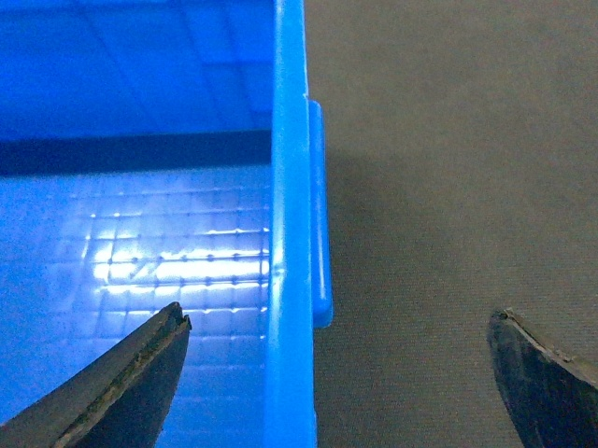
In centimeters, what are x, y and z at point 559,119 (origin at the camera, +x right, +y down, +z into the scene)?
(24.6, -10.9, 36.2)

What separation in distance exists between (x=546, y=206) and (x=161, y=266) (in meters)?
0.325

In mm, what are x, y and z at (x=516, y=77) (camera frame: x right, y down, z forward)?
(221, -163, 391)

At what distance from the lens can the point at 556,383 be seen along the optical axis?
0.076 m

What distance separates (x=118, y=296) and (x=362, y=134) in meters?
0.258

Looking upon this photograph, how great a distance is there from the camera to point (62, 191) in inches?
13.12

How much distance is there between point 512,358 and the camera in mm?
89

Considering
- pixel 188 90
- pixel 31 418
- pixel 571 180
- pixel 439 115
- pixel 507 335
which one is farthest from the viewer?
pixel 439 115

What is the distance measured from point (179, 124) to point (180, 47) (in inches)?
3.34

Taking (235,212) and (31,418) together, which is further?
(235,212)

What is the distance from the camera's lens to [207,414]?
251 mm

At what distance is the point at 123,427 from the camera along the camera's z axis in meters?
0.072

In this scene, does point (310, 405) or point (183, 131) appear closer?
point (310, 405)

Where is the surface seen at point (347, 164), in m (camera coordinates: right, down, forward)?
(0.038, -0.062, 0.347)

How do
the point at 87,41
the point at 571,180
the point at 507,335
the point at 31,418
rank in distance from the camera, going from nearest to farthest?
the point at 31,418
the point at 507,335
the point at 87,41
the point at 571,180

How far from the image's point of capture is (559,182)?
32.9 cm

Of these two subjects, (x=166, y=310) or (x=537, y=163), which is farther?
(x=537, y=163)

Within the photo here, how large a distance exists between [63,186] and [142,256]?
110mm

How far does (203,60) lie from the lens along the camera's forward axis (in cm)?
26.4

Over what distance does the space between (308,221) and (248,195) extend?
196mm

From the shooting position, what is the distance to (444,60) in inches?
16.04

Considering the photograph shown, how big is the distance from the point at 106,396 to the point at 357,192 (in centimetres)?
28.4

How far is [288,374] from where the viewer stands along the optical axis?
0.111m
